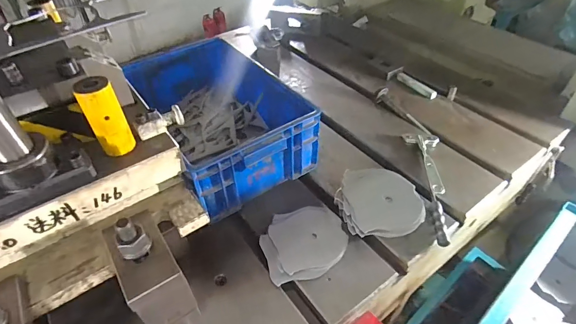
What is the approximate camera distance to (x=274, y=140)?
2.348 ft

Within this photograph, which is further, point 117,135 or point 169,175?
point 169,175

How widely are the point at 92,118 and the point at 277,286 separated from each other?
0.429 meters

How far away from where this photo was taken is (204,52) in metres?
1.012

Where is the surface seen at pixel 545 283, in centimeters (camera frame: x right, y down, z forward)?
(81.1, 38.4, 107.8)

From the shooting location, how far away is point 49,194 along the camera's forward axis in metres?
0.496

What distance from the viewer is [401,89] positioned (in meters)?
1.120

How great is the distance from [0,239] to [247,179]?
0.421 m

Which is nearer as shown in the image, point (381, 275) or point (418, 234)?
point (381, 275)

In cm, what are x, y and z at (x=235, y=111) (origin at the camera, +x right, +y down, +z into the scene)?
(-14.8, -14.4, 96.7)

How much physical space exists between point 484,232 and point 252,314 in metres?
1.322

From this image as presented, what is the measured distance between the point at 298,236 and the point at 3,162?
49.3 cm

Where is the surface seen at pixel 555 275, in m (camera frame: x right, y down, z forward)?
(0.853, 0.361, 1.089)

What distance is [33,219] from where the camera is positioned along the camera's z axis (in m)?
0.499

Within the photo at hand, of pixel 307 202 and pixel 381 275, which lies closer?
pixel 381 275

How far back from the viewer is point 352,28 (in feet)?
5.258

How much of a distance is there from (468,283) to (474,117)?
1167 millimetres

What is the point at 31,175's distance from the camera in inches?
18.99

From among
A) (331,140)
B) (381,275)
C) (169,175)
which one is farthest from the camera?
(331,140)

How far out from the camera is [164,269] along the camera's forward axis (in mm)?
520

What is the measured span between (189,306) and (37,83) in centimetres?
46.3

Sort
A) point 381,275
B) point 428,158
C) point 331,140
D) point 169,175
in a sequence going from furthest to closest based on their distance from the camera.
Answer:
1. point 331,140
2. point 428,158
3. point 381,275
4. point 169,175

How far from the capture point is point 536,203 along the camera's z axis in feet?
4.192
